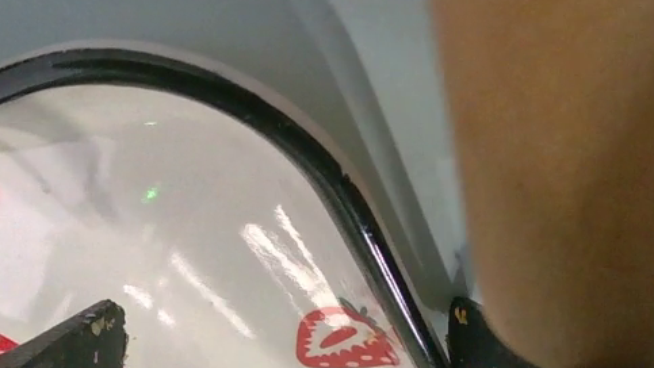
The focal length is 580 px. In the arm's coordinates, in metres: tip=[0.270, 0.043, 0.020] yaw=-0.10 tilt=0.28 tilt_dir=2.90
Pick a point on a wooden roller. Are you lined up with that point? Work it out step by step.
Wooden roller: at (628, 121)
Spot straight below the gripper: (295, 280)
Gap right in the image ≈ 0.055 m
Gap up in the image ≈ 0.071 m
Image right, in the arm's axes = (cos(yaw), sin(yaw)) = (cos(-0.10), sin(-0.10)) = (0.995, -0.100)
Image up, in the arm's axes = (-sin(yaw), cos(yaw)) = (0.100, 0.995)
Move = gap right * image right + gap up * image up = 0.055 * (0.995, -0.100) + 0.071 * (0.100, 0.995) = (0.062, 0.065) m
New position = tip + move = (0.270, 0.043) + (0.062, 0.065) = (0.332, 0.108) m
Distance to move = sqrt(0.062^2 + 0.065^2) = 0.090 m
Lined up (within 0.02 m)? 0.090 >= 0.02, so no
